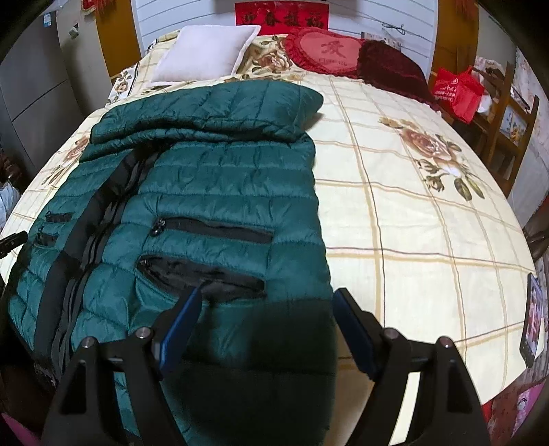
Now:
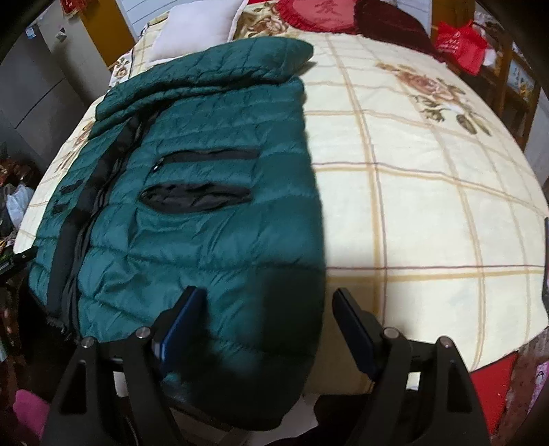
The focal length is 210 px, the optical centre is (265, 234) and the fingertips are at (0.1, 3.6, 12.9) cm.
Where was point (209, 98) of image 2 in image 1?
[214, 147]
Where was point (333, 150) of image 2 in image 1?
[343, 232]
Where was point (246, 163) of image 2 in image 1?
[259, 247]
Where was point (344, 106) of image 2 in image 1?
[353, 176]
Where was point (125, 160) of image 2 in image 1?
[119, 208]
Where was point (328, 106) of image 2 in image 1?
[337, 174]
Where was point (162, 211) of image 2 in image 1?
[166, 291]
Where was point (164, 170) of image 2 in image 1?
[166, 238]
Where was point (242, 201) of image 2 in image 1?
[256, 296]
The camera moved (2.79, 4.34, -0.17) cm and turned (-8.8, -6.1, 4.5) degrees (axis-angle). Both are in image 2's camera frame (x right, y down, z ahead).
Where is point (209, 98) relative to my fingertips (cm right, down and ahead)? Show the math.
Match in image 1: (214, 147)
Lens distortion: too large to triangulate
Depth ≈ 24.1 cm
Right of the camera ≈ -7.8 cm
Down from the camera ≈ -19.0 cm
Offset = (right, down, depth) − fingertips = (-7.8, -19.0, 24.1) − (0.1, 3.6, 12.9) = (-7.9, -22.6, 11.2) cm
Would the fingertips close on that exact spot? no
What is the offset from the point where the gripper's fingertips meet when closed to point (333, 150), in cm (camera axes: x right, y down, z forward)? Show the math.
Match in image 1: (343, 232)
Lens distortion: too large to triangulate
Depth ≈ 18.2 cm
Right of the camera ≈ 6.6 cm
Down from the camera ≈ -8.1 cm
Offset = (right, down, depth) − fingertips = (6.6, -8.1, 18.2) − (0.1, 3.6, 12.9) = (6.5, -11.7, 5.3) cm
Would the fingertips close on that exact spot? no
